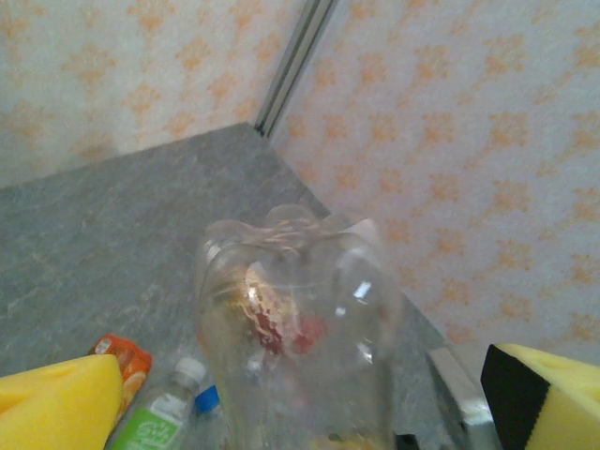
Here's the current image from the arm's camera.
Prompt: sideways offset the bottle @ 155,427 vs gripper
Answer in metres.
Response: left 0.131

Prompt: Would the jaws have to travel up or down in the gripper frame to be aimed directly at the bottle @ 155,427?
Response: down

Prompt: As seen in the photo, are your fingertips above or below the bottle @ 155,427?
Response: above

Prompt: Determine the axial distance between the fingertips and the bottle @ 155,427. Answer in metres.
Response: 0.148

